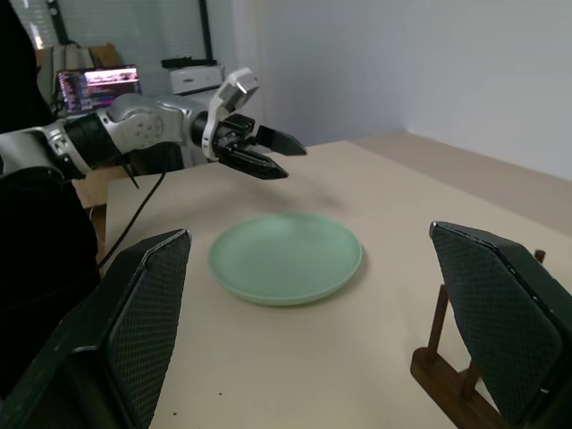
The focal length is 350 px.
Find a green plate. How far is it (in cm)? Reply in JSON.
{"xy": [261, 246], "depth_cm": 47.2}
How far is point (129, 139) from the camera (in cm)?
42.1
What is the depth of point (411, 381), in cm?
28.3
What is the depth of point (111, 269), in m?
0.073
